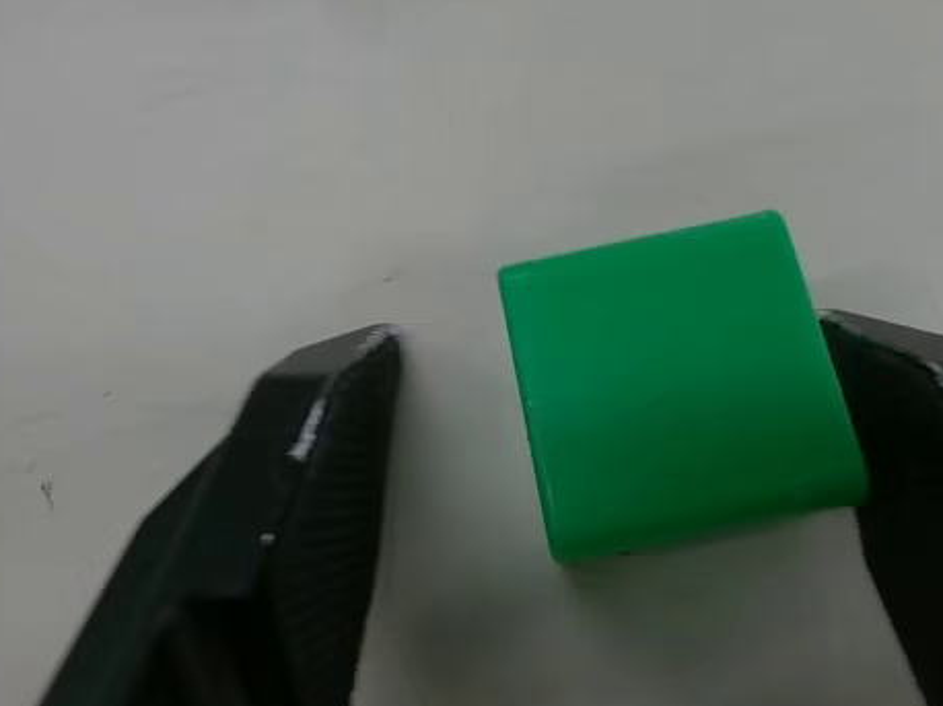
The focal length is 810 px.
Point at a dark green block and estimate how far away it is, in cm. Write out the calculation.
Location: (684, 406)
Edges: (525, 417), (827, 354)
Apparent size = sqrt((827 - 525)^2 + (417 - 354)^2) = 309 px
Physical size: about 3.0 cm
Depth = focal length * physical size / apparent size = 810 * 3.0 / 309 = 7.9 cm
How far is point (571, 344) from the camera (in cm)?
8.1
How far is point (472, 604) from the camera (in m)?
0.091
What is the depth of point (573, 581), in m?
0.091
